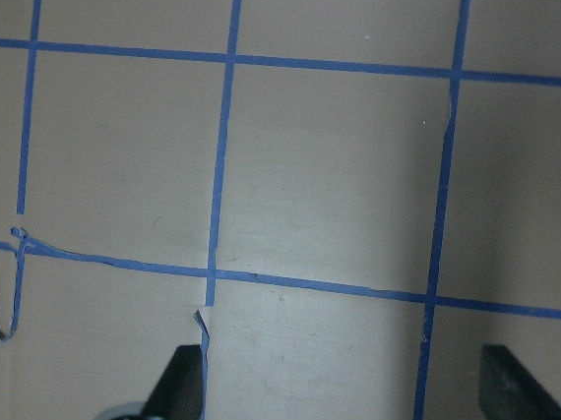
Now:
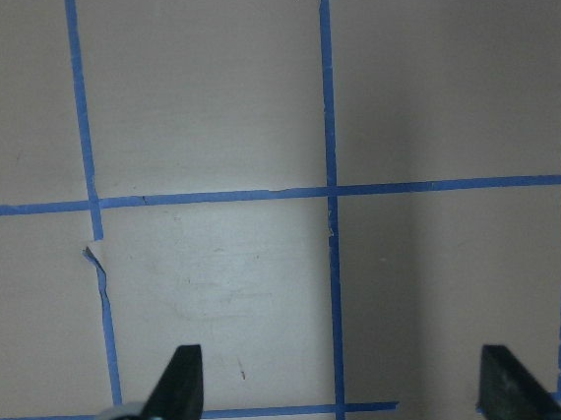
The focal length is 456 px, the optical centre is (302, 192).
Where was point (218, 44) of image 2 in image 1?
[346, 152]
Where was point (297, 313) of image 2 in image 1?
[379, 409]
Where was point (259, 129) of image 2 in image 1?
[371, 231]
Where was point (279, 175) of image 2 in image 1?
[382, 276]
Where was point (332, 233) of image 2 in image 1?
[424, 339]
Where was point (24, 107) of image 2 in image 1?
[169, 181]
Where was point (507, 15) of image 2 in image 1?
out of view
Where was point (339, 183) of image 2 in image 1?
[438, 293]
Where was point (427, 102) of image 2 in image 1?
[535, 232]
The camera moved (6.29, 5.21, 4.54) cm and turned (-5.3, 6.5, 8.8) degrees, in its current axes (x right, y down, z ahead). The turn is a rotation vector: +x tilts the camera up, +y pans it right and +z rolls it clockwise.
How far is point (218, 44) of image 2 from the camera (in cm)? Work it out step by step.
In image 1: (346, 152)
Lens distortion: small
Corrected for the turn = (346, 152) rotated by (5.3, -6.5, -8.8) degrees = (285, 107)
Shift in x = 285 - 218 = 67 px
Pixels from centre = 285 - 302 = -17 px
Depth = (focal length × move right - pixels from centre × move ahead) / shift = (456 × 6.29 - (-17) × 4.54) / 67 = (2868.24 - (-77.18)) / 67 = 2945.42 / 67 = 44.0 cm
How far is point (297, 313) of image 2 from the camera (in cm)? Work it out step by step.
In image 1: (379, 409)
Lens distortion: small
Corrected for the turn = (379, 409) rotated by (5.3, -6.5, -8.8) degrees = (352, 347)
Shift in x = 352 - 297 = 55 px
Pixels from centre = 352 - 302 = 50 px
Depth = (focal length × move right - pixels from centre × move ahead) / shift = (456 × 6.29 - 50 × 4.54) / 55 = (2868.24 - 227) / 55 = 2641.24 / 55 = 48.0 cm
